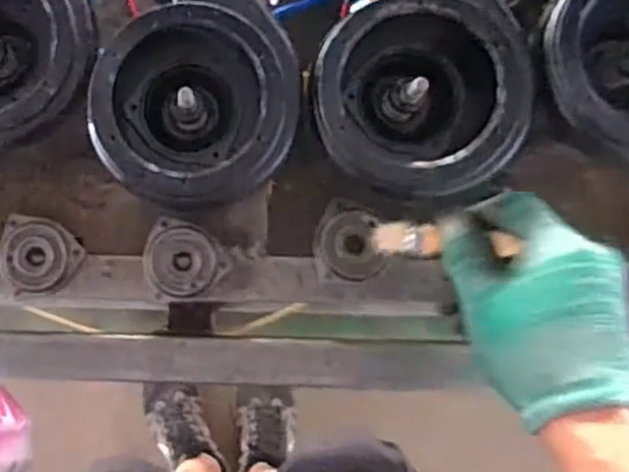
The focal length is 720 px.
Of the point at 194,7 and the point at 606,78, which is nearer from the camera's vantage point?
the point at 194,7

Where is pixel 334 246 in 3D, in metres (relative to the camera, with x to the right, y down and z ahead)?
(0.013, 0.008, 0.585)

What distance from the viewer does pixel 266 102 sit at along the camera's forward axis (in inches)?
15.85

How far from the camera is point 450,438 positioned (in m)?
1.093

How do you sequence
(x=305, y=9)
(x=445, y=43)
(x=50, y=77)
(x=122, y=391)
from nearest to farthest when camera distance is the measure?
(x=50, y=77) < (x=445, y=43) < (x=305, y=9) < (x=122, y=391)

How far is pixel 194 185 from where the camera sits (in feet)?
1.309

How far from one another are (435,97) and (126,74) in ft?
0.608

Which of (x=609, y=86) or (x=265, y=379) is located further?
(x=265, y=379)

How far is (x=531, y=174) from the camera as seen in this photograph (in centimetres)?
60.3

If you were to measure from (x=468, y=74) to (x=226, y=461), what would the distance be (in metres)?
0.973

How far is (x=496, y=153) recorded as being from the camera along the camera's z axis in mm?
427

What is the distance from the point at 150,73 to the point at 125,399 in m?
0.833

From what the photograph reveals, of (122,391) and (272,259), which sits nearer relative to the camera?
(272,259)

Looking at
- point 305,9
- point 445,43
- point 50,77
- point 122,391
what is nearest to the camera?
point 50,77

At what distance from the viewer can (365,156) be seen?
41.9 cm

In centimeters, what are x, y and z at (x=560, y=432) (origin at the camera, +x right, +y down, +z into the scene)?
(11.8, 9.8, 40.3)

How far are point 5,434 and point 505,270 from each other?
0.926 feet

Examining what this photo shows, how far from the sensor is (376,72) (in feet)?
1.504

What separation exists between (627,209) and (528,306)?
230 mm

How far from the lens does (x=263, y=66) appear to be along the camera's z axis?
1.320ft

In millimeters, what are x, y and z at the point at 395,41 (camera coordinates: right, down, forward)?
(47, -119, 457)

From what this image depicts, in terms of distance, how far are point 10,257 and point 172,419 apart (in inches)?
29.76

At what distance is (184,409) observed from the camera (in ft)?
4.188
